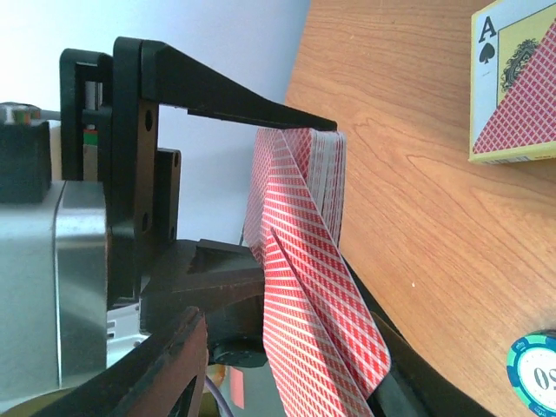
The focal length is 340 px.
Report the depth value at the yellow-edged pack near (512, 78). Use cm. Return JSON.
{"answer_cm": 18.0}
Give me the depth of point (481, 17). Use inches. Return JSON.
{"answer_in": 7.8}
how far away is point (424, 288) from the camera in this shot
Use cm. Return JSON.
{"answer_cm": 25.2}
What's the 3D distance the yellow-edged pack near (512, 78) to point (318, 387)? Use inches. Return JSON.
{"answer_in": 7.3}
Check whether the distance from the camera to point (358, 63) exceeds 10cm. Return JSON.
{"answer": true}
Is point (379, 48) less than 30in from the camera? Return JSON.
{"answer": true}
